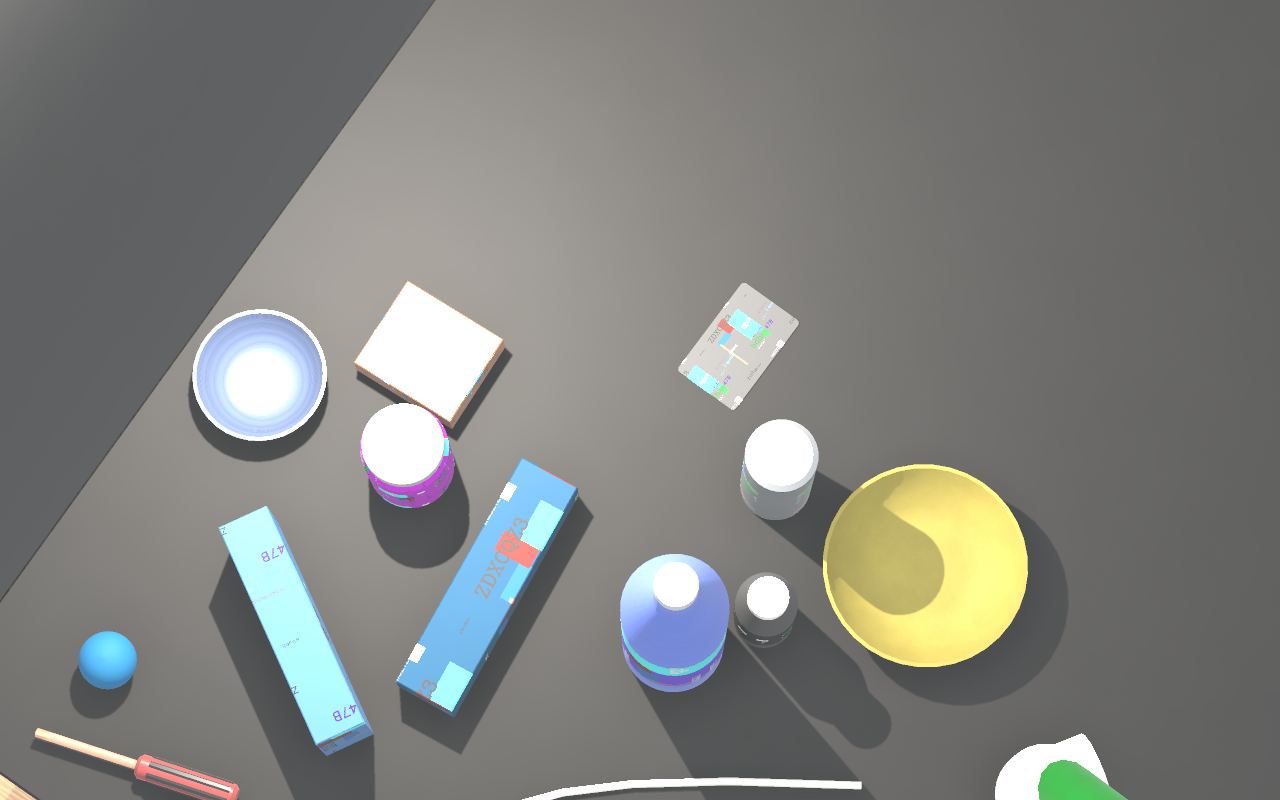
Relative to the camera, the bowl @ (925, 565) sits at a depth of 2.53 metres.
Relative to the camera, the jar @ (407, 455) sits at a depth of 2.46 metres.
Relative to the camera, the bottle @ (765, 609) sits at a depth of 2.42 metres.
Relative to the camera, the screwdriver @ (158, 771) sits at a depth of 2.49 metres.
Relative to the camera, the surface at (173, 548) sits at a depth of 2.54 metres.
